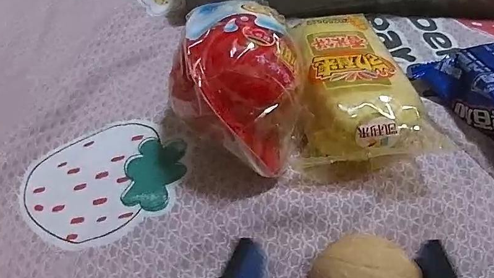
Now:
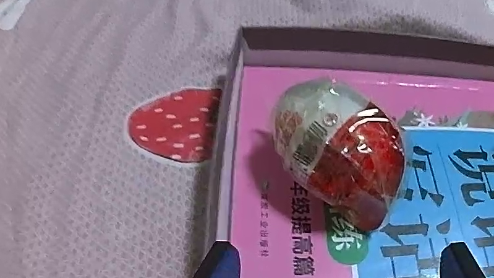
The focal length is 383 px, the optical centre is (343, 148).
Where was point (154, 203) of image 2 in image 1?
out of view
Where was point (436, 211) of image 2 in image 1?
out of view
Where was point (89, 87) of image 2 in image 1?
out of view
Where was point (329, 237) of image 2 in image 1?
out of view
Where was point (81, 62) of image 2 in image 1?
out of view
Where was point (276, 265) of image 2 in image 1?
out of view
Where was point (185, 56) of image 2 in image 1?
out of view
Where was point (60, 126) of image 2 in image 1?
out of view
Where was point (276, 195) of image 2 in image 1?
out of view
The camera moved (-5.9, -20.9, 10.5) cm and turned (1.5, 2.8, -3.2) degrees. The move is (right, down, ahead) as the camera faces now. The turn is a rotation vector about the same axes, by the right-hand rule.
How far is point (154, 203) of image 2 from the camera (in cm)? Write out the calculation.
Same point in image 1: out of view, so can't triangulate
Estimated depth ≈ 17.2 cm
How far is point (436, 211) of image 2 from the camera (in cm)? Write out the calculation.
Same point in image 1: out of view, so can't triangulate
Estimated depth ≈ 19.7 cm
